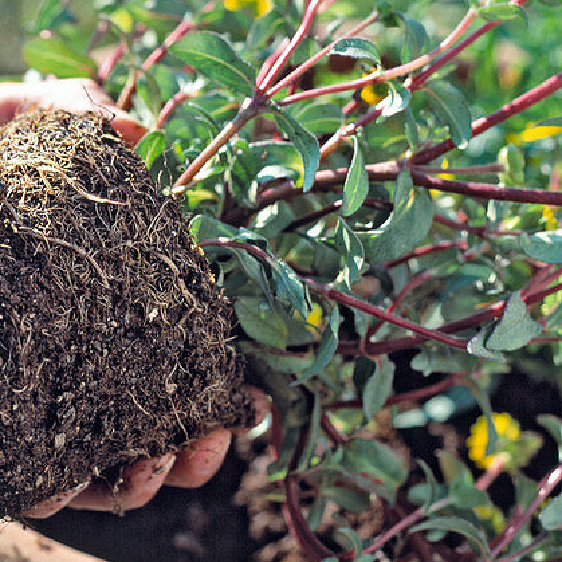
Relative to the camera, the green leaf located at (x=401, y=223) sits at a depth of 63.6 cm.
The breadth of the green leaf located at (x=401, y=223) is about 1.2 cm.
